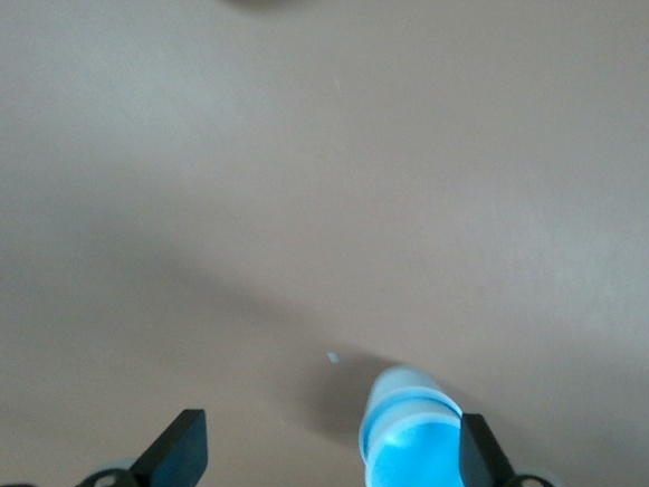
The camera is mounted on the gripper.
Give the lateral move that would center the gripper on the blue cup. In centimetres, please. right by 3.9 centimeters
Checking: how far is the blue cup from my camera right now (centimetres)? approximately 24.9 centimeters
